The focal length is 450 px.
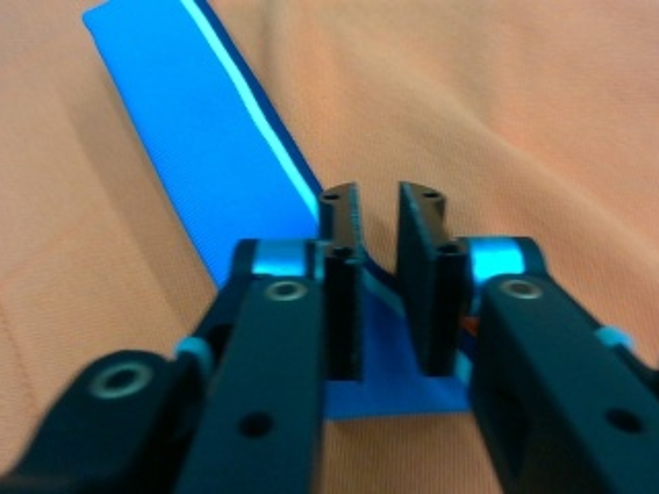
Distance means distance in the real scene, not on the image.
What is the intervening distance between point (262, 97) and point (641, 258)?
141mm

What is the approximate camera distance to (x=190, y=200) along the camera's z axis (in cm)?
15.3

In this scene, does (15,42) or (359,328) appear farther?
(15,42)

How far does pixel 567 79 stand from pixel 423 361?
13.3 cm

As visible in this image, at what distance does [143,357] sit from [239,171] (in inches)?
3.84

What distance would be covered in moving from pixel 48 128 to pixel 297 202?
5.27 inches

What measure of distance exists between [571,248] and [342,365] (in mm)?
89

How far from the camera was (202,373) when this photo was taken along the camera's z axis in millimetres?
66

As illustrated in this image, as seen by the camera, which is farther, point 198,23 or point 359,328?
point 198,23

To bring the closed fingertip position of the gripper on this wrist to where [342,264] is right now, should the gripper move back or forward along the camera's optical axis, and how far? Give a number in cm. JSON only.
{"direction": "back", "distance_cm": 2.7}

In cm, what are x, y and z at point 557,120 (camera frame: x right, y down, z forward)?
(8.2, -4.5, 15.8)

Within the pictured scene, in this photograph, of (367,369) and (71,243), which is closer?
(367,369)

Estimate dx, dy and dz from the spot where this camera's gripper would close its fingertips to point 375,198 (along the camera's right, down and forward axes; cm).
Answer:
(0.5, -2.4, 4.6)

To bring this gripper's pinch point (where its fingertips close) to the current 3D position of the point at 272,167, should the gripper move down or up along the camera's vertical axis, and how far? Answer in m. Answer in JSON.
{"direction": "up", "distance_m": 0.033}

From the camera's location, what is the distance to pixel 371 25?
19.1cm

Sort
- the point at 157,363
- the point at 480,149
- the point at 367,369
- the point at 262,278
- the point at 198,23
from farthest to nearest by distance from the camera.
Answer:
the point at 198,23 → the point at 480,149 → the point at 367,369 → the point at 262,278 → the point at 157,363

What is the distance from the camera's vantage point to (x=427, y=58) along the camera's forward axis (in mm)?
183

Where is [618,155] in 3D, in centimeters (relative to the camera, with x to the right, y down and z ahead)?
(9.8, -3.1, 14.8)

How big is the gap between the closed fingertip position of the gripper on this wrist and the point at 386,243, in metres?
0.037

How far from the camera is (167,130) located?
0.164 meters

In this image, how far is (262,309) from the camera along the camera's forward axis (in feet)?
0.231

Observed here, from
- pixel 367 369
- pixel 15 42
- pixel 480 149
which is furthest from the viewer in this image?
pixel 15 42

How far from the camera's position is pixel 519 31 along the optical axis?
0.177 meters

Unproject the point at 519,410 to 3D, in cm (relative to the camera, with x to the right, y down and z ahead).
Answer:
(2.7, 2.4, 6.3)

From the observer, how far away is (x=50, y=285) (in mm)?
165

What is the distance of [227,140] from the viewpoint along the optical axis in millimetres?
157

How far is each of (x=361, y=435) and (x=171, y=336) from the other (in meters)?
0.071
